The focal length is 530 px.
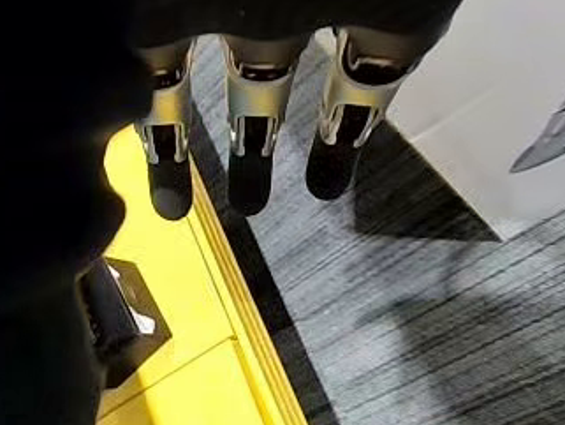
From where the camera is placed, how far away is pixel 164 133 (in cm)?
14.0

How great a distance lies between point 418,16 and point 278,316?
0.633 metres

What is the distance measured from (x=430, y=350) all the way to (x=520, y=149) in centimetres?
28.3

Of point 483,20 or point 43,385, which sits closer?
point 43,385

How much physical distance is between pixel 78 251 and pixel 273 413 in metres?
0.435

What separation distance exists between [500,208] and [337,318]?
24.1cm

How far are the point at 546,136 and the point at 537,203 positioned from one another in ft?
0.495

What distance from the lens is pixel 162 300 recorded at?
1.675 feet

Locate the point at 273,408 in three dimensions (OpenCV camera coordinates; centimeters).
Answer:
(-0.8, 17.6, 45.8)

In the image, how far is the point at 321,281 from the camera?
672mm

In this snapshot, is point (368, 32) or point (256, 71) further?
point (256, 71)

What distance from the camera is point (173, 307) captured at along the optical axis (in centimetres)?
50.3

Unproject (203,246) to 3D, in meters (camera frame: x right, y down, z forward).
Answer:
(-0.078, 0.033, 0.512)

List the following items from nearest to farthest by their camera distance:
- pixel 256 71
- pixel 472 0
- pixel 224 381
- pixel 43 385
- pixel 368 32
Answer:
pixel 43 385, pixel 368 32, pixel 256 71, pixel 472 0, pixel 224 381

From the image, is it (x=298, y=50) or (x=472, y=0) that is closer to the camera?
(x=298, y=50)

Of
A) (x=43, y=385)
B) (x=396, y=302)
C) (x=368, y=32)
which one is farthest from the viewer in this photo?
(x=396, y=302)

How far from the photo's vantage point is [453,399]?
0.572m

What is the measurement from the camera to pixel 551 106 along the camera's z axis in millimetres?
349

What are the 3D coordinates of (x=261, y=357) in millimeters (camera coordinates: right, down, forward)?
(-20, 136, 486)

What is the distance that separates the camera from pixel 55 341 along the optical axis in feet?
0.192

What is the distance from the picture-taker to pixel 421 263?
615mm

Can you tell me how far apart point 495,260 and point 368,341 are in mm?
161

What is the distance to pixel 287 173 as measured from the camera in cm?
72.1
